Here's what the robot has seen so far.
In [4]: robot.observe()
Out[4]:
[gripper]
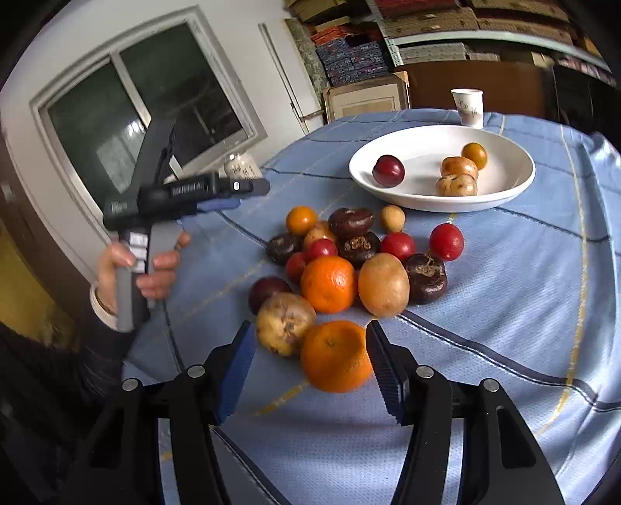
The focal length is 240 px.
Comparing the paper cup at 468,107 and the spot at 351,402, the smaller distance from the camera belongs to the spot at 351,402.
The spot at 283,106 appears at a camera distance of 135.4 cm.
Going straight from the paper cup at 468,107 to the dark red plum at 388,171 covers 32.2 cm.
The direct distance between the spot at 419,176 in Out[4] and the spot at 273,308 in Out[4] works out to 25.7 cm.
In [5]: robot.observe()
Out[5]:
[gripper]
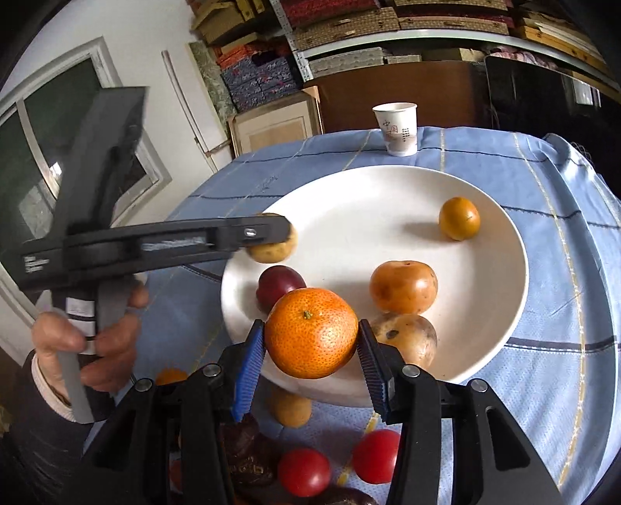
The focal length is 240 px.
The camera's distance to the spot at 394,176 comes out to 25.4 cm.
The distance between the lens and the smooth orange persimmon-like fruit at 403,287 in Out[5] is 13.4 cm.
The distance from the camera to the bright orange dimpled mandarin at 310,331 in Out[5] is 10.0 cm.
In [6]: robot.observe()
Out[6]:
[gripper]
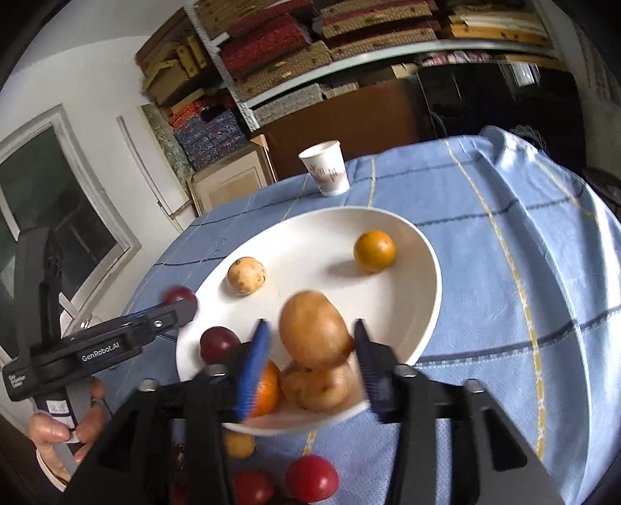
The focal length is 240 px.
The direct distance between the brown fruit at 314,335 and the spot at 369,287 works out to 11.9 cm.
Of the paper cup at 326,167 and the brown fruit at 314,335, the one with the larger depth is the paper cup.
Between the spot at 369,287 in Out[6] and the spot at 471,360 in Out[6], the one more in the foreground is the spot at 471,360 in Out[6].
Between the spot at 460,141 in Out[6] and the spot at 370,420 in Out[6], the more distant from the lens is the spot at 460,141 in Out[6].
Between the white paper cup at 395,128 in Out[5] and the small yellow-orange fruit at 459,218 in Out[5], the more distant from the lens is the white paper cup.
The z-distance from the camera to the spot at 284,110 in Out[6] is 110.3 cm.
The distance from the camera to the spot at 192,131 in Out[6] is 130.1 cm.
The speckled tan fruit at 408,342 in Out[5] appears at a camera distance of 11.2 cm.
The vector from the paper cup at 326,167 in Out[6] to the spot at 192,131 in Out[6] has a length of 146.2 cm.
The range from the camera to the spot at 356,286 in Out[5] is 19.4 cm.
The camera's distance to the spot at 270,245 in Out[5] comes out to 17.4 cm.
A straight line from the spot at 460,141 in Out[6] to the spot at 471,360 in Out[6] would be 44.1 cm long.
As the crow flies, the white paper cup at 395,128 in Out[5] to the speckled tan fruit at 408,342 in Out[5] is 33.6 cm.
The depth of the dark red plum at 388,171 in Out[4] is 26.1 cm.
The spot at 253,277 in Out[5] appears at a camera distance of 21.8 cm.
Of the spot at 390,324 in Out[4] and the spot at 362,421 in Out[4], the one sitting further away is the spot at 390,324 in Out[4].
